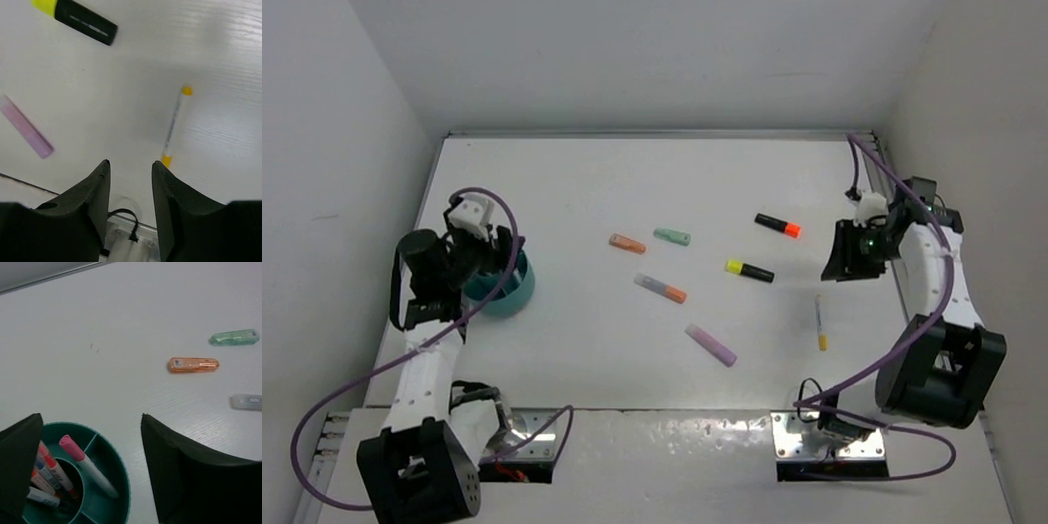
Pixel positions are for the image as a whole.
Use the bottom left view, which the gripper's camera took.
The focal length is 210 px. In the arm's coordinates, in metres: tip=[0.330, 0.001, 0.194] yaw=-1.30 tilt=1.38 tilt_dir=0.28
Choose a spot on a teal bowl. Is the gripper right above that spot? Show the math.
Teal bowl: at (125, 480)
Going straight down, the gripper lands at: (102, 458)
Gap right in the picture ~ 0.025 m
Gap up in the picture ~ -0.028 m
Picture right, in the arm's axes = (cos(yaw), sin(yaw)) = (cos(-1.30), sin(-1.30)) = (0.267, -0.964)
Picture up, in the arm's axes = (-sin(yaw), cos(yaw)) = (0.964, 0.267)
Move = gap right * picture right + gap up * picture up = 0.025 * (0.267, -0.964) + (-0.028) * (0.964, 0.267) = (-0.020, -0.032) m
Goal = tip + move = (0.330, 0.001) + (-0.020, -0.032) = (0.310, -0.031) m
Length of the move = sqrt((-0.020)**2 + (-0.032)**2) = 0.038 m
Lined up (within 0.02 m)? 0.038 >= 0.02, so no
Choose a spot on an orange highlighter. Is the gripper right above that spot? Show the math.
Orange highlighter: at (193, 365)
Going straight down, the gripper lands at: (102, 458)
Gap right in the picture ~ 0.157 m
Gap up in the picture ~ 0.163 m
Picture right, in the arm's axes = (cos(yaw), sin(yaw)) = (cos(-1.30), sin(-1.30)) = (0.267, -0.964)
Picture up, in the arm's axes = (-sin(yaw), cos(yaw)) = (0.964, 0.267)
Move = gap right * picture right + gap up * picture up = 0.157 * (0.267, -0.964) + 0.163 * (0.964, 0.267) = (0.199, -0.108) m
Goal = tip + move = (0.330, 0.001) + (0.199, -0.108) = (0.529, -0.107) m
Length of the move = sqrt(0.199**2 + (-0.108)**2) = 0.226 m
Lined up (within 0.02 m)? 0.226 >= 0.02, so no
